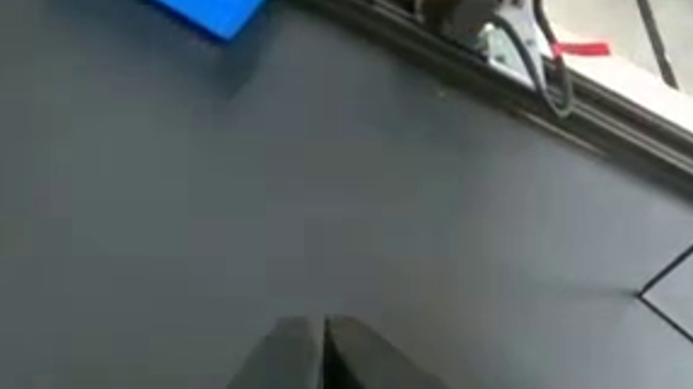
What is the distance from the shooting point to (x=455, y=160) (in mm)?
557

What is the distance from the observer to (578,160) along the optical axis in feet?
2.088

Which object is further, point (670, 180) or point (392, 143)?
point (670, 180)

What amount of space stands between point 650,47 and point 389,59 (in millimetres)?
2966

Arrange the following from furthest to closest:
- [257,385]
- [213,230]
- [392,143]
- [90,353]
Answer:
1. [392,143]
2. [213,230]
3. [90,353]
4. [257,385]

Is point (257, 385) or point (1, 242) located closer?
point (257, 385)

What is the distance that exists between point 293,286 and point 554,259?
203 mm

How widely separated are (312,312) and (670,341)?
0.851ft

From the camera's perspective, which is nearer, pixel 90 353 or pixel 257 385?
pixel 257 385

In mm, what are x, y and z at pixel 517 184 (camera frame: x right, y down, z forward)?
(118, -6, 571)

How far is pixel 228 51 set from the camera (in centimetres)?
52.4

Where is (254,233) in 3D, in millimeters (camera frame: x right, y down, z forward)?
(-50, 21, 418)

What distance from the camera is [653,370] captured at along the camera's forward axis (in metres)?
0.495

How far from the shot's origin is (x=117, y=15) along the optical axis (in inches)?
19.55

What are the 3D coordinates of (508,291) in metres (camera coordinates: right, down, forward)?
(0.095, 0.059, 0.484)

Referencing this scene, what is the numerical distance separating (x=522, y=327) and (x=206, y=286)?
195 millimetres

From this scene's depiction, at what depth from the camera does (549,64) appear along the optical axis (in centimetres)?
65.8

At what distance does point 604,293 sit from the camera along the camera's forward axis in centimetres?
52.8

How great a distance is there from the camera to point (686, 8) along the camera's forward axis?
12.423 ft

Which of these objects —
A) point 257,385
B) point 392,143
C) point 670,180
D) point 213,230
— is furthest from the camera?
point 670,180

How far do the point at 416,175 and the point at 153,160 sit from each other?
0.599 feet

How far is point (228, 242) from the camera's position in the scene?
40.4 centimetres

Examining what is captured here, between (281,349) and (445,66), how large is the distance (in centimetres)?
55.7
